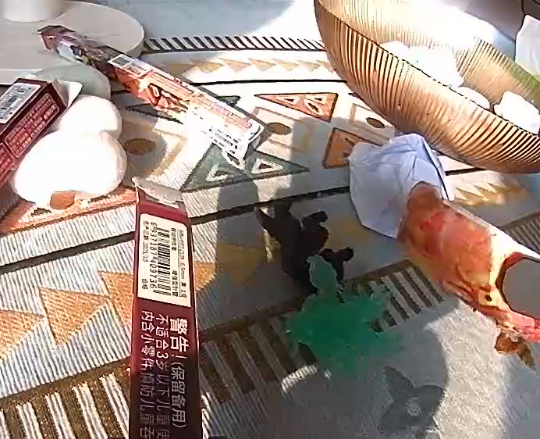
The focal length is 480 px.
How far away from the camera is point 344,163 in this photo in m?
0.314

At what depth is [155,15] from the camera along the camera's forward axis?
0.427 metres

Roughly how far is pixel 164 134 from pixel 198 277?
110 mm

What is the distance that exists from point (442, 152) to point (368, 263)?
0.177m

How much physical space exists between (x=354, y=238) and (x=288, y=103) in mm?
140

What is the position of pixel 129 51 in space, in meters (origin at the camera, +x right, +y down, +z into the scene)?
(-0.093, -0.125, 0.322)

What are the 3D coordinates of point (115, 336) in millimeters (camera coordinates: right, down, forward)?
(-57, 43, 169)

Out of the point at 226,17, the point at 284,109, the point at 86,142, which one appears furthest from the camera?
the point at 226,17

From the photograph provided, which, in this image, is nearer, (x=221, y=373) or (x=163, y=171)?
(x=221, y=373)

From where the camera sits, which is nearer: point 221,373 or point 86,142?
point 221,373

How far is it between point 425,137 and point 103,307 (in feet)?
0.869

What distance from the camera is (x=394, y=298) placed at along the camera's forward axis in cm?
23.4

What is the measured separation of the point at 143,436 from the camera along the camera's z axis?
0.322 ft

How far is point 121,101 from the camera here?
29.4cm

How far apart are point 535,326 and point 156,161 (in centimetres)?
20.0

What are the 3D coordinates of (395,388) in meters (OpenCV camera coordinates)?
(0.056, 0.069, 0.193)

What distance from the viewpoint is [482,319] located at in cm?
24.7

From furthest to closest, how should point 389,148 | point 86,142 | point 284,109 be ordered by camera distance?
point 284,109
point 389,148
point 86,142

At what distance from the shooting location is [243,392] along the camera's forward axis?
169mm

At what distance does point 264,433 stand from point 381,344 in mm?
65

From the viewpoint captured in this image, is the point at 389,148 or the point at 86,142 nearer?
the point at 86,142

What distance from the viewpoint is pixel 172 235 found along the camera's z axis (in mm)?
148

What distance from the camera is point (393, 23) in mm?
487
